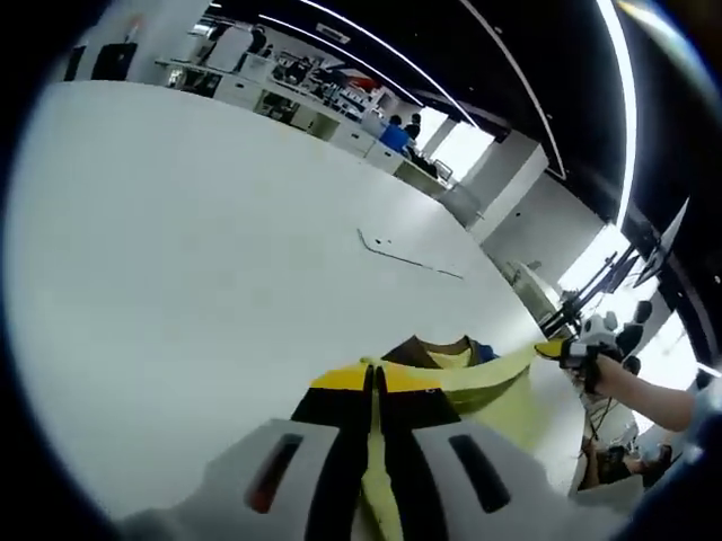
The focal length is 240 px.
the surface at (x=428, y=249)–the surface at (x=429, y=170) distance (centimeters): 246
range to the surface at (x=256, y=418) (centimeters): 11
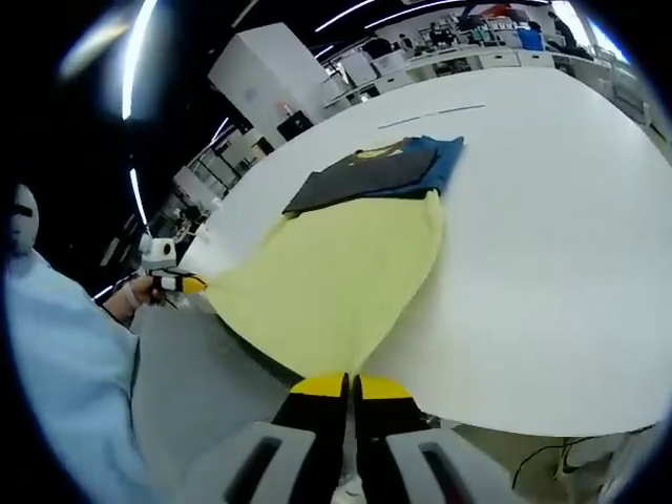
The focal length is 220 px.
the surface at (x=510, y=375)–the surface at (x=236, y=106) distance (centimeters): 373
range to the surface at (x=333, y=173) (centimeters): 42
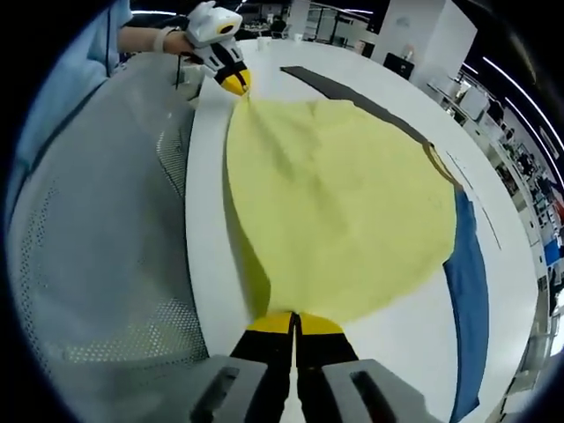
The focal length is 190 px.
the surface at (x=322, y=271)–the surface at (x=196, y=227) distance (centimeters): 12
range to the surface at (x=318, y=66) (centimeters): 47
